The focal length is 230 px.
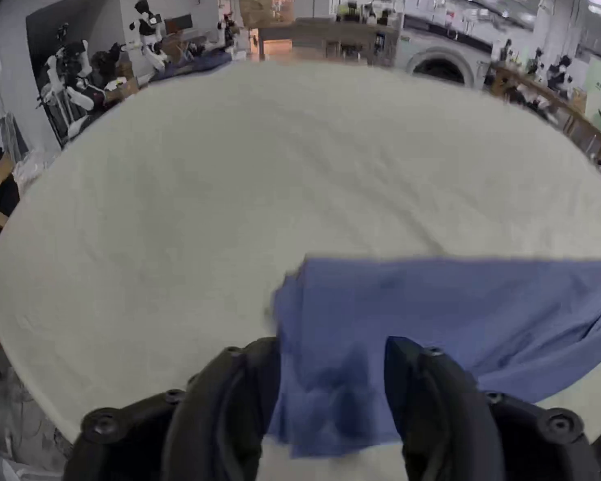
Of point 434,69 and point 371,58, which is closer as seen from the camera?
point 434,69

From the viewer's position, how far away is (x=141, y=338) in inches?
6.04

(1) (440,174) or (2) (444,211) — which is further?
(1) (440,174)

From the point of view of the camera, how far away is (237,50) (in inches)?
114.86

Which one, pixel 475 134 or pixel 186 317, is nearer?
pixel 186 317

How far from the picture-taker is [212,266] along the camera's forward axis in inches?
7.53

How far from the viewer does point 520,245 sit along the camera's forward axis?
184 millimetres

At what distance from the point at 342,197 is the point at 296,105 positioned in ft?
0.85

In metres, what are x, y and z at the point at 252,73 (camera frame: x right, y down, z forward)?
(-0.161, -0.507, 0.584)

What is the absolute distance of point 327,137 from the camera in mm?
302

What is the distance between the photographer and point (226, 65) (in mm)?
720

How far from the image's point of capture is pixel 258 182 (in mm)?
247

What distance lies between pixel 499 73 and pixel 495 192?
4.706 ft

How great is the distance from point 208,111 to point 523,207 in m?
0.56

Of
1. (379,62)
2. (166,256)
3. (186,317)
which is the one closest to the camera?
(186,317)

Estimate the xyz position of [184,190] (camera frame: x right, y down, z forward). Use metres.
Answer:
(-0.135, -0.057, 0.245)

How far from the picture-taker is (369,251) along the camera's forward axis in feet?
0.64

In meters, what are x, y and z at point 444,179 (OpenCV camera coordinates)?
(0.182, -0.079, 0.250)

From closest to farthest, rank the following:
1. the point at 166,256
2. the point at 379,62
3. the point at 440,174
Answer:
the point at 166,256, the point at 440,174, the point at 379,62

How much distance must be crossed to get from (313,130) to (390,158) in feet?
0.40

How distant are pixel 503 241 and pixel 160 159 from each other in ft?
1.49

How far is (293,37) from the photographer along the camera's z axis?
1070 millimetres

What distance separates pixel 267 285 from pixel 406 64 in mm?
1441
